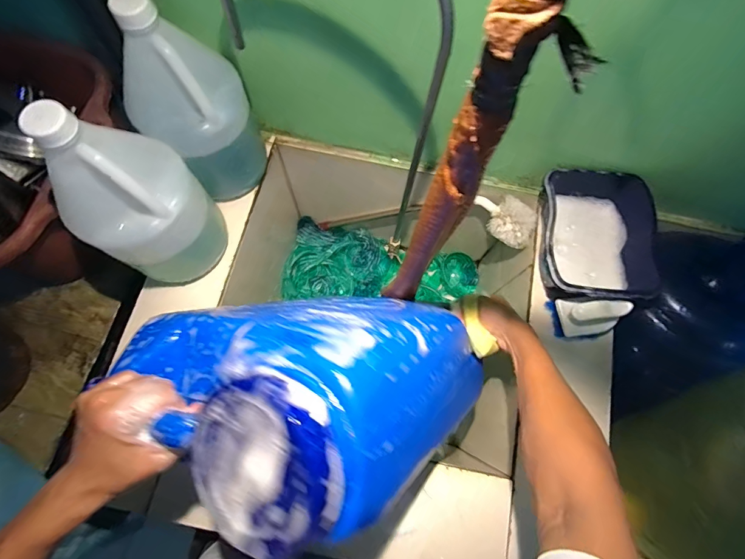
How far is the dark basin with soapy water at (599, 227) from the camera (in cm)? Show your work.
Edge pixels: (599, 171), (599, 299)
True span ≈ 20.5 cm
Span in the image = 299 − 171 = 128 px
Focal length ≈ 370 px
Distance from the camera = focal length × true span ÷ span in the image = 370 × 20.5 ÷ 128 = 59.3 cm
